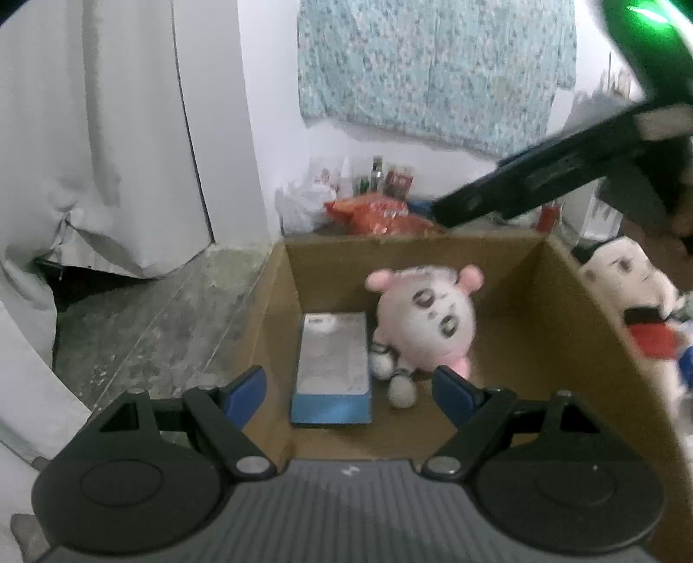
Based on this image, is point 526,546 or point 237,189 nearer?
point 526,546

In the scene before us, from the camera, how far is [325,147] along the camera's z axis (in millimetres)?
1540

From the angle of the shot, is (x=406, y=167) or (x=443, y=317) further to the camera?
(x=406, y=167)

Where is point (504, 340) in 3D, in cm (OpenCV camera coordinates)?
(17.1, 4.5, 32.0)

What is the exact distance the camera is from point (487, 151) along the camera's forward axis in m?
1.39

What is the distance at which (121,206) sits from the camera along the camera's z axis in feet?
2.94

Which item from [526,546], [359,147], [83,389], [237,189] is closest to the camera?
[526,546]

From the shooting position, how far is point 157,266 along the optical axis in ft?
3.75

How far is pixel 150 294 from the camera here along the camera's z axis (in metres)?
1.13

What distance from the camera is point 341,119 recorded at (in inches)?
56.49

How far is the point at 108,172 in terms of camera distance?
2.647 feet

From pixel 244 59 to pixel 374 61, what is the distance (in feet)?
2.18

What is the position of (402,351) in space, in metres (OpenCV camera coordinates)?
(0.050, 0.048, 0.285)

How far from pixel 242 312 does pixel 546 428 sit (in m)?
1.04

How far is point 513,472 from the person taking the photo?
53 mm

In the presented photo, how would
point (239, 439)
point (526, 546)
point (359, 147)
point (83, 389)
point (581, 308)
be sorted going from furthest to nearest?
point (359, 147) → point (83, 389) → point (581, 308) → point (239, 439) → point (526, 546)

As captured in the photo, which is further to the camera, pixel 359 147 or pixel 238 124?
pixel 359 147

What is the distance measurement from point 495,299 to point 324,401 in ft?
0.69

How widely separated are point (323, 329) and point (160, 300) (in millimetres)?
1028

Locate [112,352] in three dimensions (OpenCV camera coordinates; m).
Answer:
(-0.800, 0.185, 0.897)

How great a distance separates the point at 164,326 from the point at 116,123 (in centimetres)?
71.6

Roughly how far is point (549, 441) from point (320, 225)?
133.5 cm

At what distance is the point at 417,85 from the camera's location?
4.120ft
